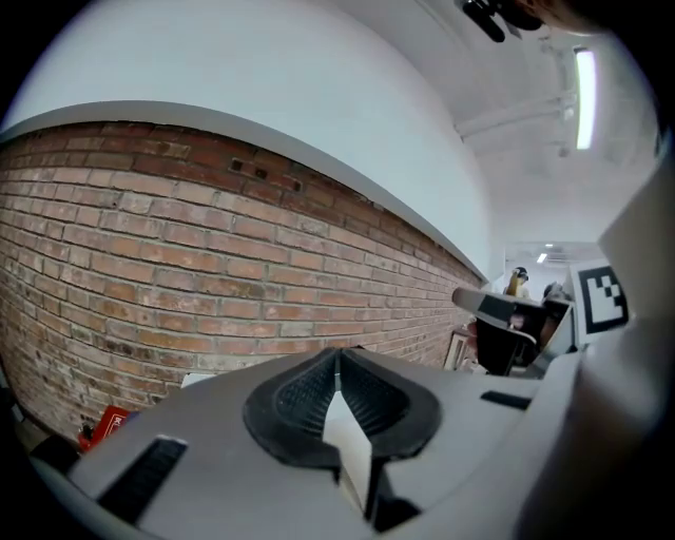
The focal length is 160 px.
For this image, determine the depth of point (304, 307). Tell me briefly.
52.3 cm or so.

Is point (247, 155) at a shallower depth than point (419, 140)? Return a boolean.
True

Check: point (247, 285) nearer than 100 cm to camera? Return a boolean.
True

